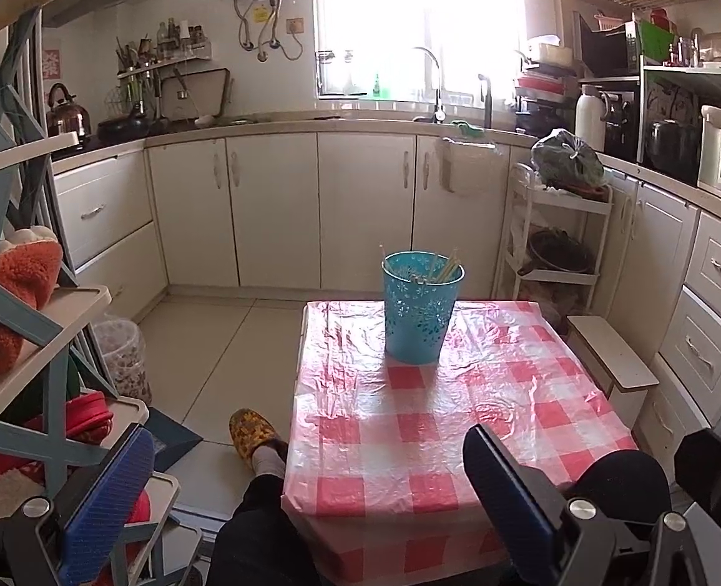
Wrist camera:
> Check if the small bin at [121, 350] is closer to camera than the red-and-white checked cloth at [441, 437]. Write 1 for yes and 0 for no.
0
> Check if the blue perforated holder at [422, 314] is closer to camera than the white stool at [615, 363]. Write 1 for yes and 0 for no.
1
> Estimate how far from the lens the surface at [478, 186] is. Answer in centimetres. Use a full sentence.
The surface at [478, 186] is at a depth of 131.3 cm.
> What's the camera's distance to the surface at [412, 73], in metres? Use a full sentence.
The surface at [412, 73] lies at roughly 1.748 m from the camera.
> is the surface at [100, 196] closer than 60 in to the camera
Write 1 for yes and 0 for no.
1
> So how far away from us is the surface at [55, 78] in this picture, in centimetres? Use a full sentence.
The camera is separated from the surface at [55, 78] by 121.1 cm.
